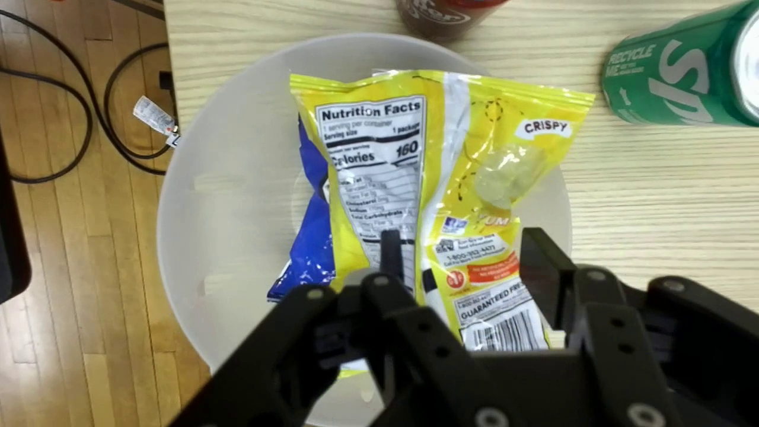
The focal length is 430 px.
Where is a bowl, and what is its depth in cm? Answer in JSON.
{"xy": [225, 225], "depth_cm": 24.4}
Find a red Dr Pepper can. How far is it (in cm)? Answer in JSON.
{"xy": [448, 18], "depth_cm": 22.4}
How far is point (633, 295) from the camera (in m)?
0.13
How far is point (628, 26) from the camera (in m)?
0.27
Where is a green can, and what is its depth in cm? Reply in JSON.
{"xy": [669, 77], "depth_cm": 22.3}
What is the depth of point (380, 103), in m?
0.17
